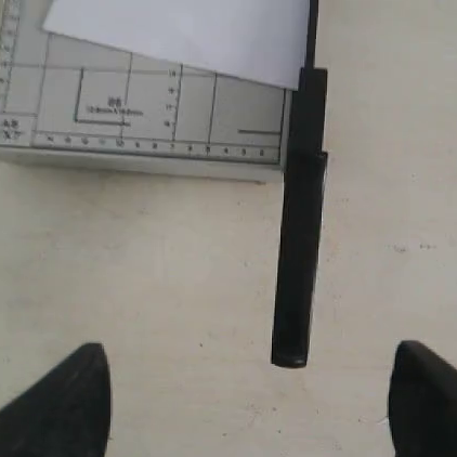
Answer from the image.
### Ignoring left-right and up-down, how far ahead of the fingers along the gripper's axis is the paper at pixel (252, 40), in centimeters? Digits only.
22.1

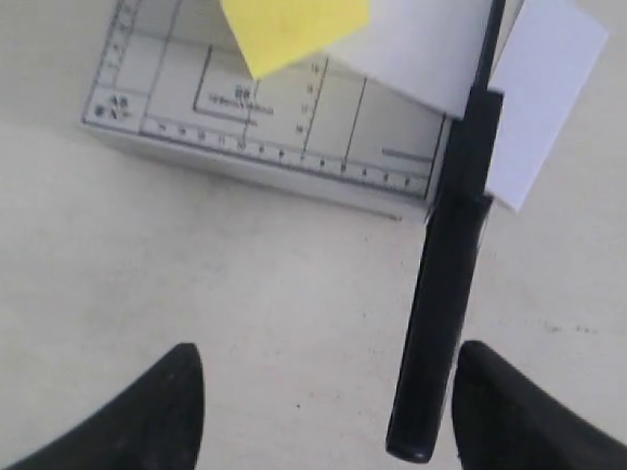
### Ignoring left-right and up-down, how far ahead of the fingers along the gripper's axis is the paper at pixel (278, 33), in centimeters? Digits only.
14.5

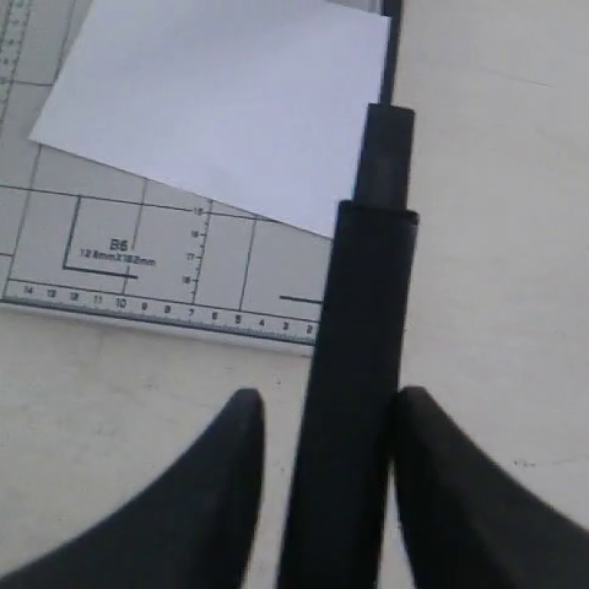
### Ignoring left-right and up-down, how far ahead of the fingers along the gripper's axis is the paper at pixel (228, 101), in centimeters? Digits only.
18.1

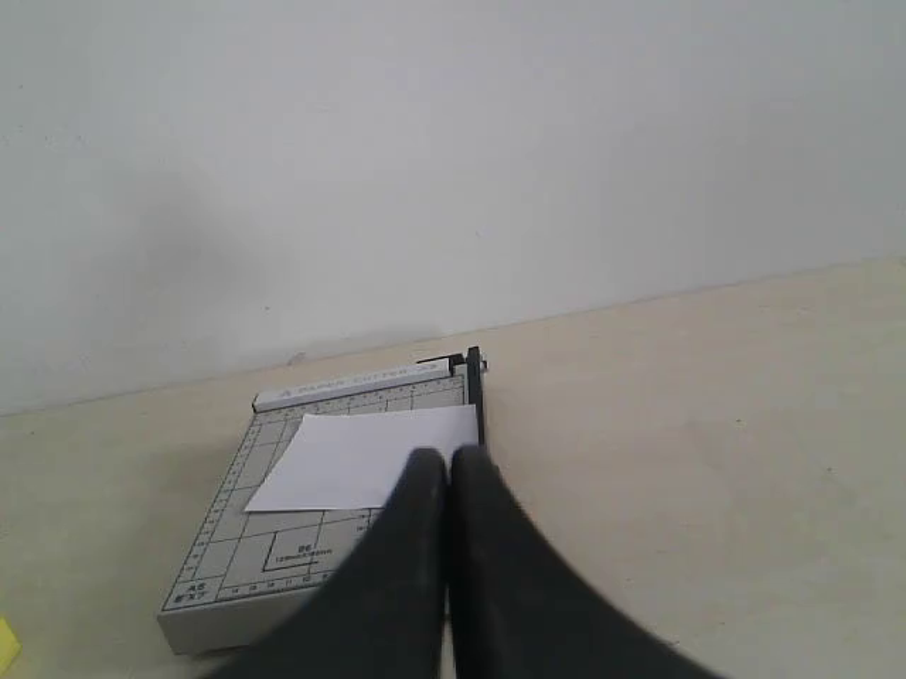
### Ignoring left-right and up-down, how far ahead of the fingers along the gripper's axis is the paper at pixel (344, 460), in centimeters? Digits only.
31.1

